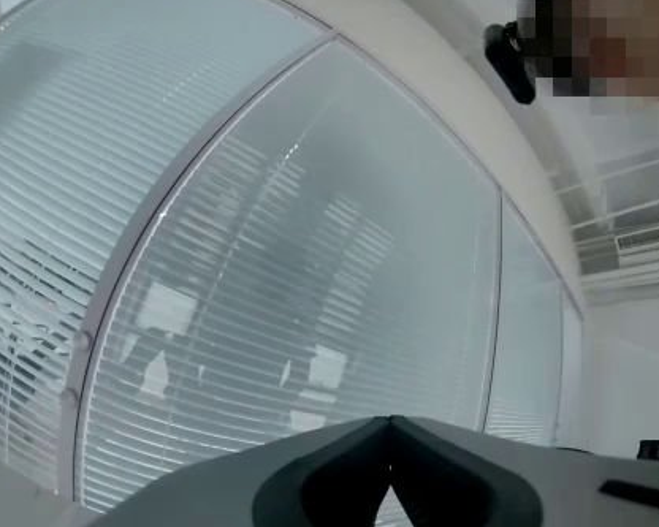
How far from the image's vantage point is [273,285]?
50.3 centimetres

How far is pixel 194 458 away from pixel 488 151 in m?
1.787

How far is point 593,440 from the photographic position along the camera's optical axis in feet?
3.297

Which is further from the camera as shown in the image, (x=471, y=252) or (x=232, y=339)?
(x=471, y=252)

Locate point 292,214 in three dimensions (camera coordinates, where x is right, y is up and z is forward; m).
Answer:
(-0.086, 0.113, 0.567)

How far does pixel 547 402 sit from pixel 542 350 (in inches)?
14.08

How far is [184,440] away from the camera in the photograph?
343mm

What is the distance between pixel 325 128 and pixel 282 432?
77.6 cm

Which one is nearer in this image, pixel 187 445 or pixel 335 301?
pixel 187 445

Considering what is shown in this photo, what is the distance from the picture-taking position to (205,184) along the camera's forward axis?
1.650ft

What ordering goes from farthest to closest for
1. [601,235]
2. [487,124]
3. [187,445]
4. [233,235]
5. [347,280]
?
[601,235]
[487,124]
[347,280]
[233,235]
[187,445]

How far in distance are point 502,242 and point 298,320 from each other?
1.064 meters

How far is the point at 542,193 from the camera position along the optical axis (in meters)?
1.639

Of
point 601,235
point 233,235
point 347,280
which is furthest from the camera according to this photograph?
point 601,235

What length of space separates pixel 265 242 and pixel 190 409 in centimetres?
35.1

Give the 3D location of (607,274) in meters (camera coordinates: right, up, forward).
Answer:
(3.055, 0.048, 1.569)

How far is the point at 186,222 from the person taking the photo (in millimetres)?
467

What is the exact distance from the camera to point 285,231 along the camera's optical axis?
1.800ft

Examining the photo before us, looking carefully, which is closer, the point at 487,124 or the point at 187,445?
the point at 187,445

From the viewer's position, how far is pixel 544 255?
129.9 centimetres

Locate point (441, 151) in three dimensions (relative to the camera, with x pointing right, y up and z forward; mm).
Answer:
(452, 506, 935)

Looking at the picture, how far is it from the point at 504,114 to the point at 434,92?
1209mm

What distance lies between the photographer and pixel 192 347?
40.7 centimetres
